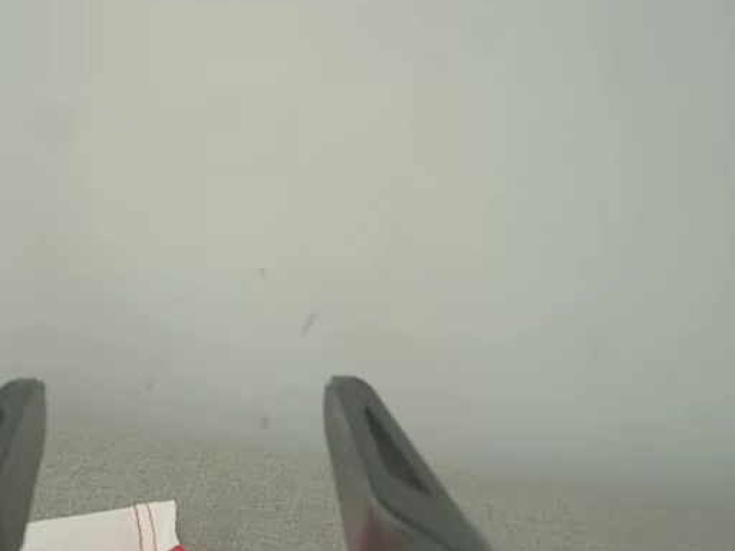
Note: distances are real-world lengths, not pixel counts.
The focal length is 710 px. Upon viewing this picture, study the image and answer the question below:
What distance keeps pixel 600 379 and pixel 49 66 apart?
1.281ft

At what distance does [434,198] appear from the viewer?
432 mm

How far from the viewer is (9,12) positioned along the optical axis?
38.5 cm

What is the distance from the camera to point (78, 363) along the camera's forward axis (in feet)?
1.63

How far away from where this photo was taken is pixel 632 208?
433 millimetres

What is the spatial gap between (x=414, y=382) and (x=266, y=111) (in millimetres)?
205

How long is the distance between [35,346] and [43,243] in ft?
0.29

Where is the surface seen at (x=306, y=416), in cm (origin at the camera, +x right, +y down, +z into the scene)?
(-4.3, 10.2, 50.8)

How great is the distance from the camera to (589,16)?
0.39 meters

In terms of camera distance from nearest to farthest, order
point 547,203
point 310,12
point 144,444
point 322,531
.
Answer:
1. point 322,531
2. point 144,444
3. point 310,12
4. point 547,203

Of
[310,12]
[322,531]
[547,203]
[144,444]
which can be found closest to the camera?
[322,531]

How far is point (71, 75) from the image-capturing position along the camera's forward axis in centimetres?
40.0

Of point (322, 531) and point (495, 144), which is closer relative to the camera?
point (322, 531)

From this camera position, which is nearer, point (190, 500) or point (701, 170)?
point (190, 500)

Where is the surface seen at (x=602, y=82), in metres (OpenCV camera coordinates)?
(0.116, -0.098, 0.403)

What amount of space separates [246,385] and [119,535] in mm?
236

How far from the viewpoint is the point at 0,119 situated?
41.3 centimetres

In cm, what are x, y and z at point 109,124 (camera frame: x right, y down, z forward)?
(-15.4, -9.3, 41.4)

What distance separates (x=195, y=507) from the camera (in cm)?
30.3

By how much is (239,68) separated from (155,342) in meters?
0.20

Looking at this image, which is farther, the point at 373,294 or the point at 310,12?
the point at 373,294

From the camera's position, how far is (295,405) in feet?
1.66

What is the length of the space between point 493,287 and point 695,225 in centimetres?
11.0
